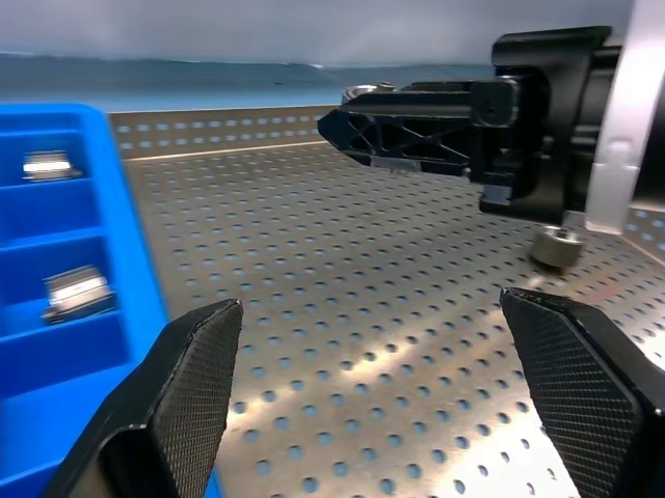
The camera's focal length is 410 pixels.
Operator: By how much does the camera's distance to pixel [336, 258] exceed its distance to pixel [613, 325]? Answer in inches.
Robot: 8 inches
Operator: By how much does the camera's distance to pixel [187, 272] exceed its distance to pixel [616, 385]? Answer in inches.
Robot: 8 inches
Operator: What distance is pixel [269, 165] from the camera at? Answer in inches.
Robot: 14 inches
Operator: Depth ordering question: pixel [319, 479] in front of pixel [45, 49] relative to the camera? Reply YES or NO.
Robot: YES
Operator: In the actual world, pixel [187, 272] is how far from pixel [613, 325]? Answer in inches.
Robot: 9 inches
Operator: Please estimate how far pixel [269, 165] lies from pixel [319, 479]. Answer in inches.
Robot: 10 inches
Operator: Pixel [45, 49] to pixel [336, 258], how far? Answer in inches.
Robot: 16 inches
